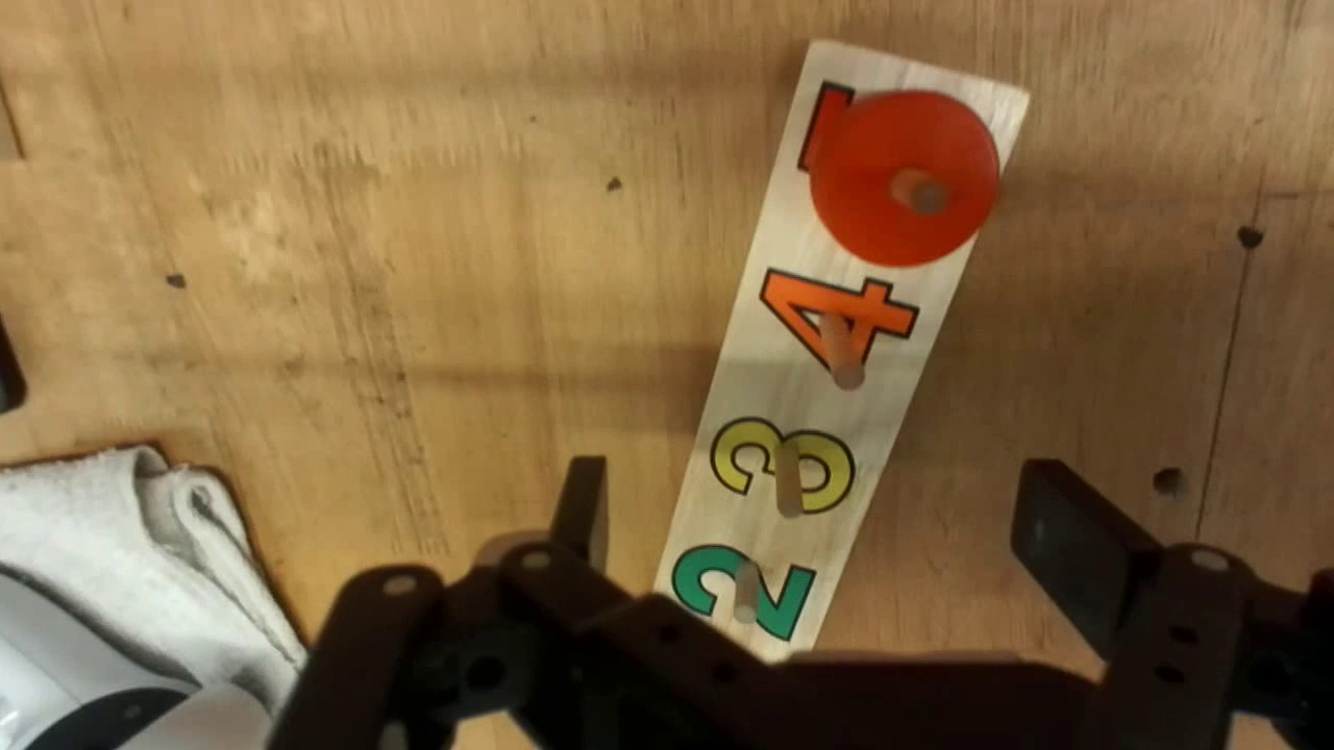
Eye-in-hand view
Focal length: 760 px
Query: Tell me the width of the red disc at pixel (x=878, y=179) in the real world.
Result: Best guess: 4.4 centimeters.
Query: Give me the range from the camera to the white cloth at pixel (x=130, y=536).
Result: It's roughly 25.0 centimeters from the lens.
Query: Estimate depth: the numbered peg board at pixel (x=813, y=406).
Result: Somewhere near 22.3 centimeters.
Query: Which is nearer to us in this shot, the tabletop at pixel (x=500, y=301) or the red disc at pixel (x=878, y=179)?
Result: It looks like the red disc is nearer.
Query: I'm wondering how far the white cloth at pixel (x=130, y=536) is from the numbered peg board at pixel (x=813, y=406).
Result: Close to 22.4 centimeters.
